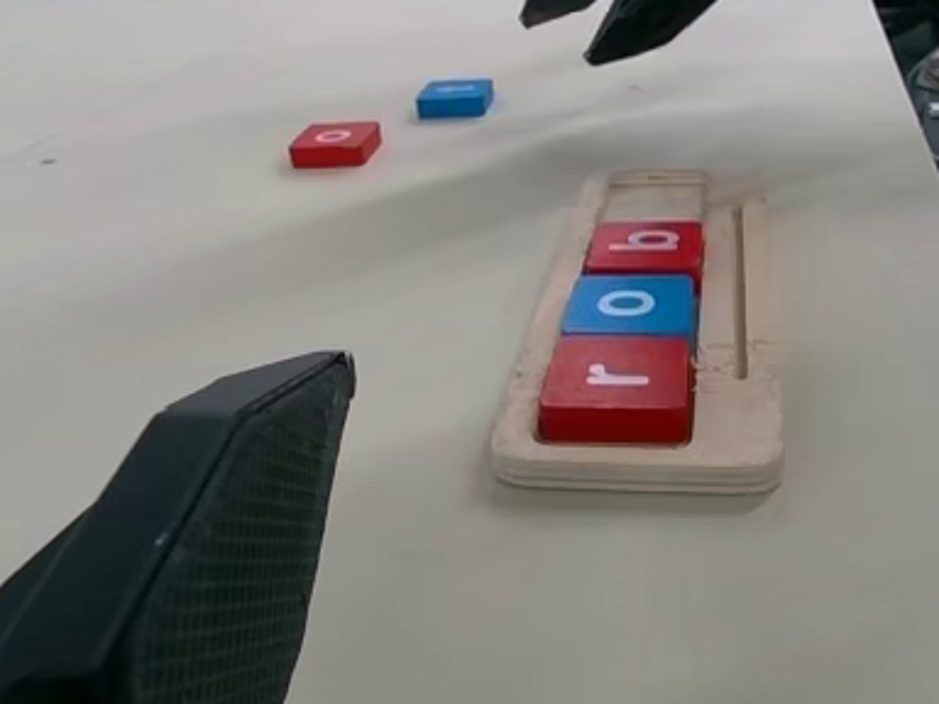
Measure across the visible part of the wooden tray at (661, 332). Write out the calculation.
True size ≈ 6.0 cm
Edges: (529, 332), (776, 332)
Size in the image = 776 − 529 = 247 px
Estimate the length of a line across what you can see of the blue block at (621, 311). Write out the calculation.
True size ≈ 3.2 cm
Edges: (566, 311), (695, 311)
Size in the image = 695 − 566 = 129 px
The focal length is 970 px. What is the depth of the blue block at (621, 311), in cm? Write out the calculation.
Distance from the camera = focal length × true size / size in the image = 970 × 3.2 / 129 = 24.1 cm
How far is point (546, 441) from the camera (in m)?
0.203
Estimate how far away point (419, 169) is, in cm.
36.7
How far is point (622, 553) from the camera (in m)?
0.180
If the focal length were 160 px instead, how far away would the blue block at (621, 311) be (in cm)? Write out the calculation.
Distance from the camera = focal length × true size / size in the image = 160 × 3.2 / 129 = 4.0 cm
